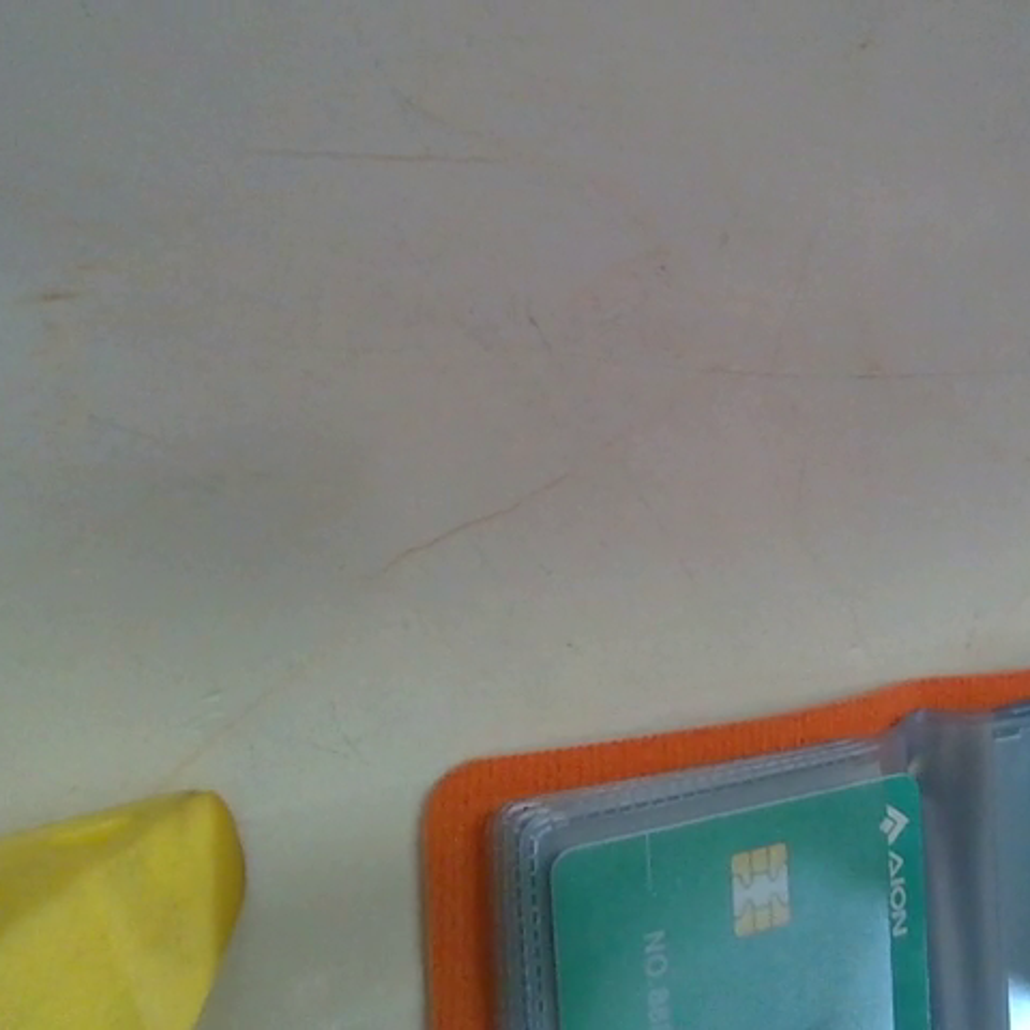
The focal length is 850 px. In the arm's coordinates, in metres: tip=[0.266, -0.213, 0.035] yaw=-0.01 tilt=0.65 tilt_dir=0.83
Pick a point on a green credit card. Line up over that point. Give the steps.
Green credit card: pixel (747, 923)
Going straight down, the gripper lands at: (616, 802)
Error right in the picture ≈ 0.017 m
Error up in the picture ≈ -0.018 m
Picture right, in the arm's axes = (cos(yaw), sin(yaw)) = (cos(-0.01), sin(-0.01)) = (1.000, -0.010)
Picture up, in the arm's axes = (-sin(yaw), cos(yaw)) = (0.010, 1.000)
Move = error right · picture right + error up · picture up = 0.017 · (1.000, -0.010) + (-0.018) · (0.010, 1.000) = (0.017, -0.018) m
New position = tip + move = (0.266, -0.213) + (0.017, -0.018) = (0.283, -0.231) m
Distance to move = √(0.017² + (-0.018)²) = 0.025 m
Already lined up (within 0.02 m)? 0.025 ≥ 0.02, so no
